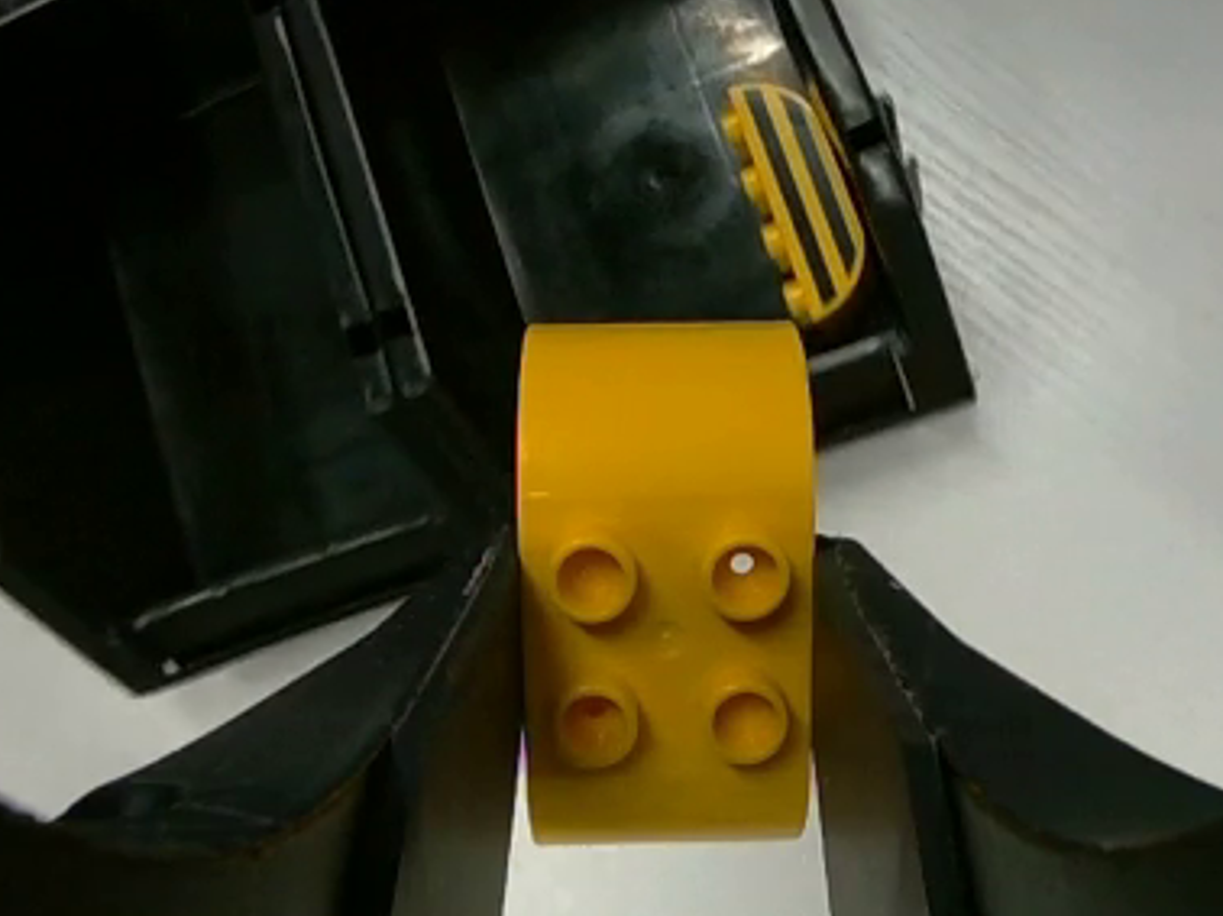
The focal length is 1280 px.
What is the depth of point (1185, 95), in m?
0.329
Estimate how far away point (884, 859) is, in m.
0.087
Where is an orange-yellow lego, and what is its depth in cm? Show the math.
Pixel: (664, 435)
Endpoints: (666, 325), (666, 836)
Span in the image = 836 - 325 = 511 px
Real span: about 5.6 cm
Depth = focal length * real span / span in the image = 1280 * 5.6 / 511 = 14.0 cm
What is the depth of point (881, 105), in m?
0.274
